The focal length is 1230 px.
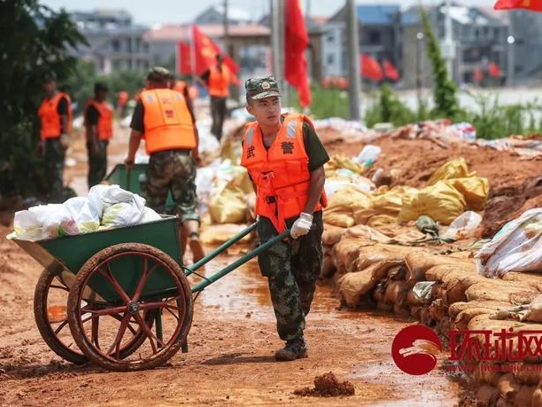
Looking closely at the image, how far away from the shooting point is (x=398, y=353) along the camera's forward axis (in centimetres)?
669

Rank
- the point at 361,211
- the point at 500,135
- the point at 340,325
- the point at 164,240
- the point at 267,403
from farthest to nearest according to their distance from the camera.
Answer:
the point at 500,135 > the point at 361,211 > the point at 340,325 > the point at 164,240 > the point at 267,403

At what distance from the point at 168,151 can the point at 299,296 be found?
3548 mm

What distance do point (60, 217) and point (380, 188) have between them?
6124mm

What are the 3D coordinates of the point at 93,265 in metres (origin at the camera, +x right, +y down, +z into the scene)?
(-0.96, 0.33, 6.64)

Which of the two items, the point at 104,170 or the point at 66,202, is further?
the point at 104,170

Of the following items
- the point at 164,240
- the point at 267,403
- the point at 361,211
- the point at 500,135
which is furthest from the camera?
the point at 500,135

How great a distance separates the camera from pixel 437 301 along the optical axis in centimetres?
765

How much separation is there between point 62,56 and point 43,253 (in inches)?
467

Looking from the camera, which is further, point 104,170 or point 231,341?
point 104,170

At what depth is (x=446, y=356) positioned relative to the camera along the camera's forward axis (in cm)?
689

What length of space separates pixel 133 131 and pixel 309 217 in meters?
3.73

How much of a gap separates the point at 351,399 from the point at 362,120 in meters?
19.4

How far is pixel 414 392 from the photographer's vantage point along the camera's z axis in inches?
237

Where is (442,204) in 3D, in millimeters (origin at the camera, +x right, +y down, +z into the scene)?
(1471, 8, 10560)

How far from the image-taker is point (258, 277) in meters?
11.2

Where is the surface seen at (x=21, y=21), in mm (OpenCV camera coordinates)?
(-3576, -2605, 17628)

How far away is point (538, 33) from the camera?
79.4m

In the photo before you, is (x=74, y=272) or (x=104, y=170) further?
(x=104, y=170)

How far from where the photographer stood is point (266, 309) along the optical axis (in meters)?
9.28

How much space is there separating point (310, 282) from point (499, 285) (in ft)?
3.60

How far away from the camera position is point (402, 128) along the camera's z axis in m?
16.4

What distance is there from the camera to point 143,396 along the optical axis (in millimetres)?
6033
